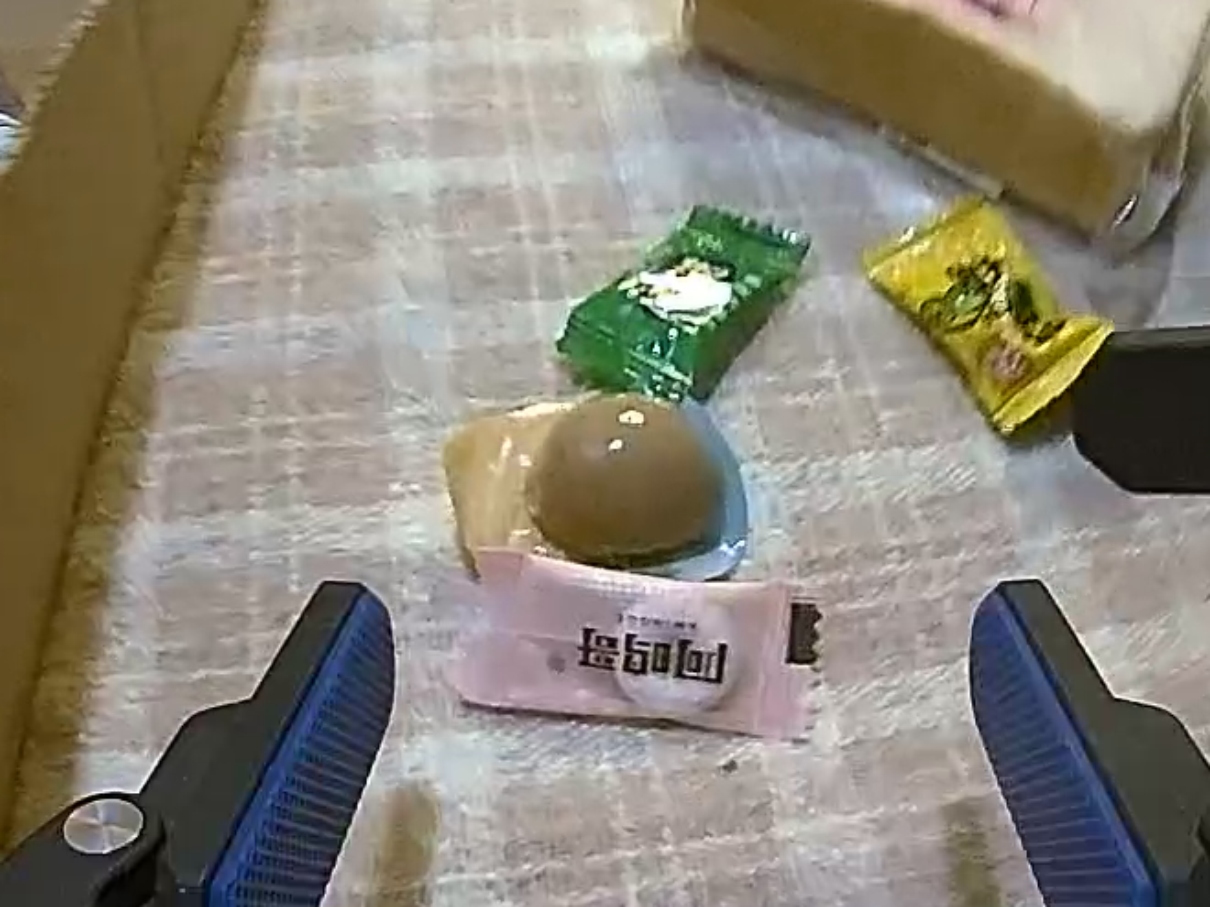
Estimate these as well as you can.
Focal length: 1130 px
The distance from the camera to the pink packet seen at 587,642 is 149 mm.
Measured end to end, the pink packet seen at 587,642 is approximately 48 mm.
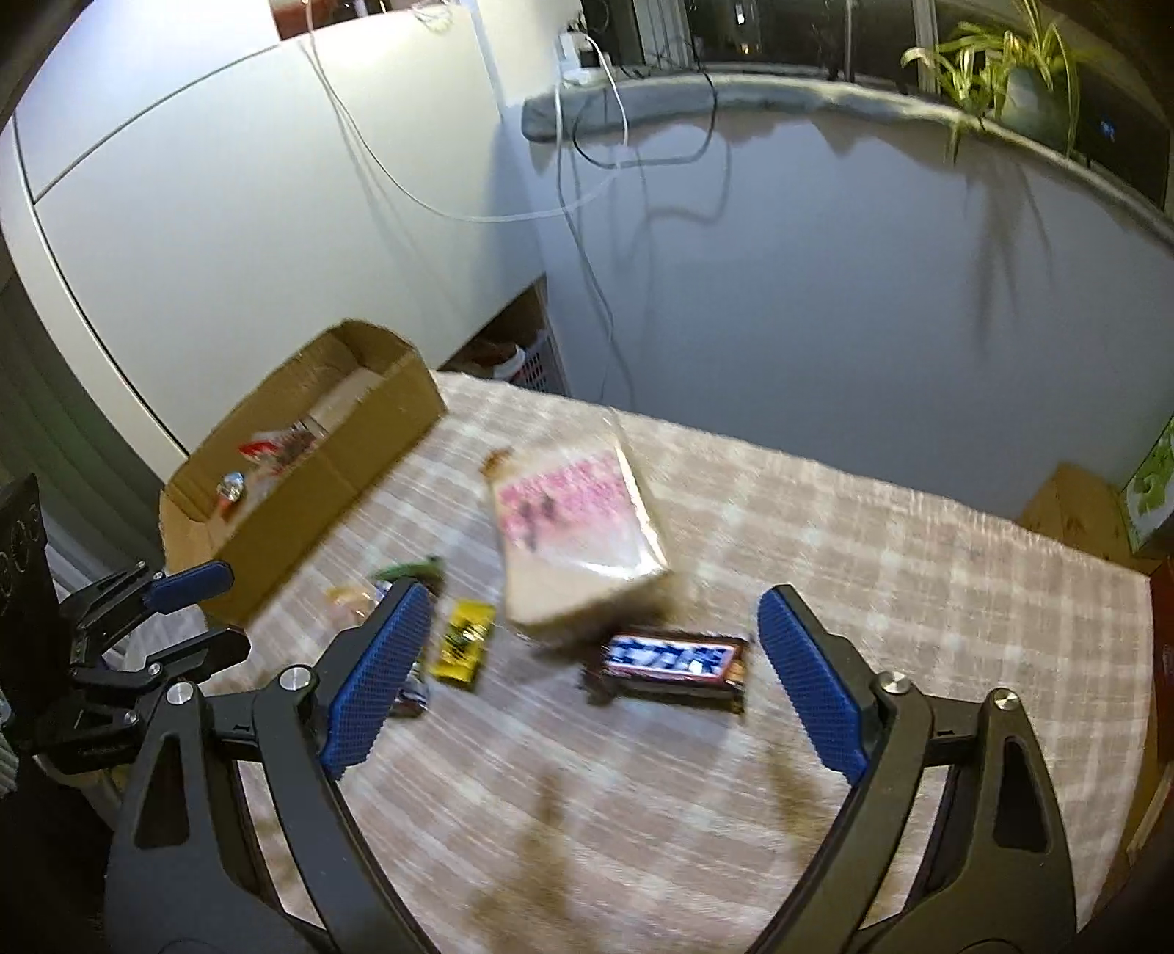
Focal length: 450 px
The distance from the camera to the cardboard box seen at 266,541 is 246 mm.
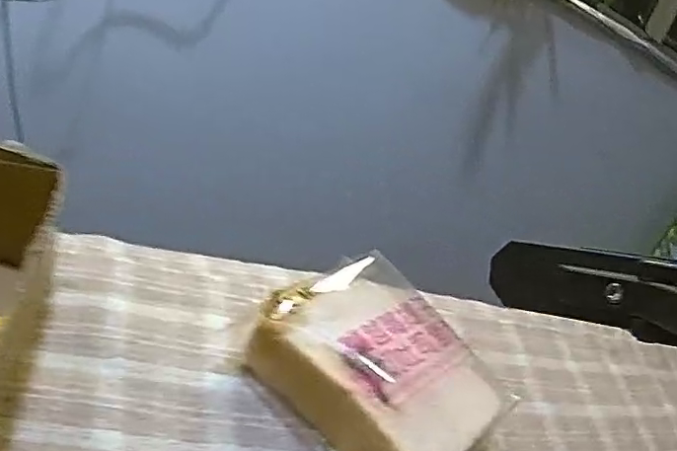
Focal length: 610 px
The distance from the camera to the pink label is 258 mm.
